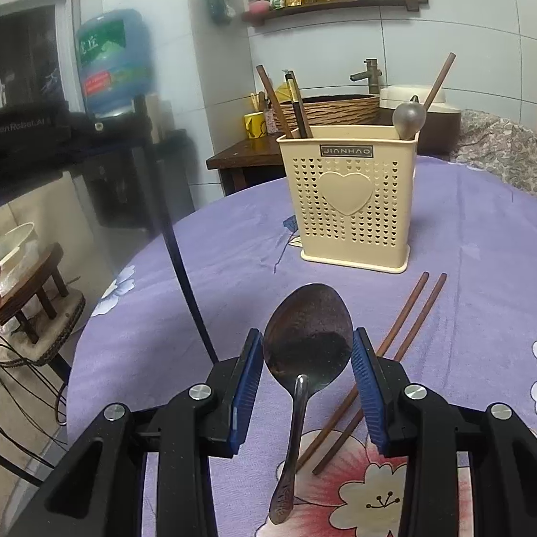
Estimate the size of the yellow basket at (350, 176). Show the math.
Physical span ≈ 16.8 cm
Opposite edges: (338, 264), (348, 125)
Span in pixels = sqrt((348 - 338)^2 + (264 - 125)^2) = 139 px
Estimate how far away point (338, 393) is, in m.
0.220
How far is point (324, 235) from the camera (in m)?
0.345
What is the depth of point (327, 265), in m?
0.360
